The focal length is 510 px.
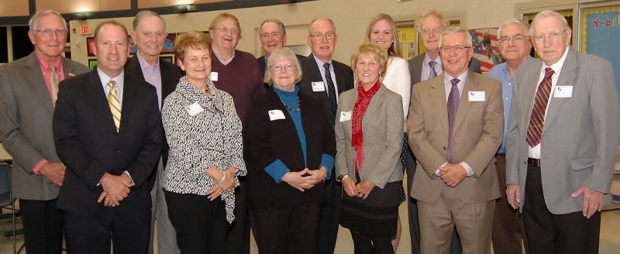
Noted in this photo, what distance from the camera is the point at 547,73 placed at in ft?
10.0

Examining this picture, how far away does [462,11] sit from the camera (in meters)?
8.47

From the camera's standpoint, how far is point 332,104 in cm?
390

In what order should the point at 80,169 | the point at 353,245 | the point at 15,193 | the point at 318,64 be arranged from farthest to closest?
the point at 353,245, the point at 318,64, the point at 15,193, the point at 80,169

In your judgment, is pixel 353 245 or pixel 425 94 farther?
pixel 353 245

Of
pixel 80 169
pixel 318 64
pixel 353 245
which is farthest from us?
pixel 353 245

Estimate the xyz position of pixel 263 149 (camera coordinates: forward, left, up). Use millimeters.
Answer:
(3307, 302, -147)

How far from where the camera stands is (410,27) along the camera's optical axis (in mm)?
9531

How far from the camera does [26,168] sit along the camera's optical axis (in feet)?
10.7

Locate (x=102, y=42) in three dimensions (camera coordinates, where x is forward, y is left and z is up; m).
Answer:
(2.99, 1.21, 0.49)

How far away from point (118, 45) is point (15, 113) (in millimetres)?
908

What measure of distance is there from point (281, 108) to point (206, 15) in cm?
997

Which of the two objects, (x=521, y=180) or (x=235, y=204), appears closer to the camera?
(x=521, y=180)

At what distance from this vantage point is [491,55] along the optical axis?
8.23 meters

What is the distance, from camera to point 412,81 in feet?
13.2

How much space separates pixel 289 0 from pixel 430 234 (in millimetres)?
8676

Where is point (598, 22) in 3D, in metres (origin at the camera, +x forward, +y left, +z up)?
(7.23, -4.06, 1.47)

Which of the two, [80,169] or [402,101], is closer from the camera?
[80,169]

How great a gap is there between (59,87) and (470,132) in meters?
2.46

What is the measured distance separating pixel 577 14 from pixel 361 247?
5622 millimetres

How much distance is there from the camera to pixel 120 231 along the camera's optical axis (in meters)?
3.01

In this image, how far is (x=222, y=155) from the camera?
3.10 meters

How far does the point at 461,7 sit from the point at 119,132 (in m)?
6.89
